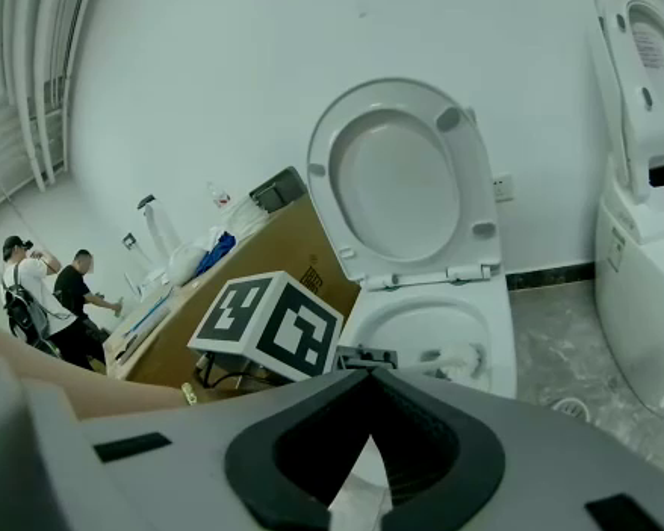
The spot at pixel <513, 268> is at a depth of 26.4 inches.
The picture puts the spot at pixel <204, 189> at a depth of 41.6 inches.
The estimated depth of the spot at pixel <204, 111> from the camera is 31.1 inches.
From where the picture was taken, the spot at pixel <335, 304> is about 31.3 inches away.
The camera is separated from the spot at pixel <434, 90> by 10.7 inches.
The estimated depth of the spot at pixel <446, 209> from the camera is 14.7 inches.
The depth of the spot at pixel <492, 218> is 12.7 inches.
